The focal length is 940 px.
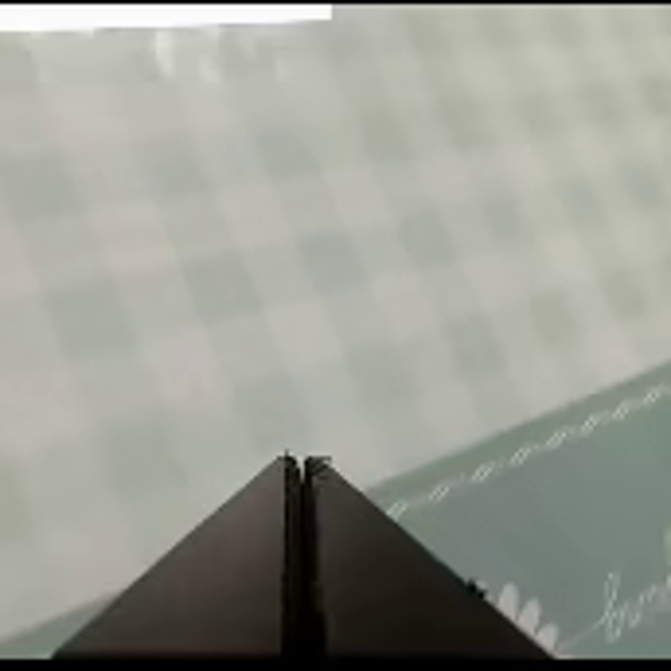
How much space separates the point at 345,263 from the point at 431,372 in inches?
3.25

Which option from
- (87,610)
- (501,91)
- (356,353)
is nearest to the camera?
(87,610)

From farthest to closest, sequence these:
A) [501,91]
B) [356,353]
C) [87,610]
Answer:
1. [501,91]
2. [356,353]
3. [87,610]

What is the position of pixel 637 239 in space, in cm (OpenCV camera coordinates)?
(22.5, -7.1, 70.3)

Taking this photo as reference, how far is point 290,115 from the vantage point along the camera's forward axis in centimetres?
57.1

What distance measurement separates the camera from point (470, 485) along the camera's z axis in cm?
54.7

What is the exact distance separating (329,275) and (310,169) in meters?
0.068

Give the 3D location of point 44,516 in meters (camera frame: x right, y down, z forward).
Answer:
(-0.131, 0.082, 0.418)

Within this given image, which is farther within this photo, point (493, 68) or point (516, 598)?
point (493, 68)

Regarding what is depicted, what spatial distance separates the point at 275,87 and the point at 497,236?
176 mm

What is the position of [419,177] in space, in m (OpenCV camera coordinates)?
(0.054, -0.102, 0.608)

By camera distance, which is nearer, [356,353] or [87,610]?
[87,610]

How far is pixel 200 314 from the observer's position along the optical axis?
49.2 centimetres

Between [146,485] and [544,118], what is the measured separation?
418 mm

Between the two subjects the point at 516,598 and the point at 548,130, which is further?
the point at 548,130

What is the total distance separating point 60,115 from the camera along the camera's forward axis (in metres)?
0.489

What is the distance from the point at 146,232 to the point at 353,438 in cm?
15.8

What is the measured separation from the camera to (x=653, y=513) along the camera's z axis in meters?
0.616

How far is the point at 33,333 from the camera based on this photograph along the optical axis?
0.443 m

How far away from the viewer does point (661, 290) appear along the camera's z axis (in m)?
0.697

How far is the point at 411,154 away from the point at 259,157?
0.380ft

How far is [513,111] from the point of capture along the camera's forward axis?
68.1 centimetres

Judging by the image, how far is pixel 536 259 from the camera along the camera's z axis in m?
0.639
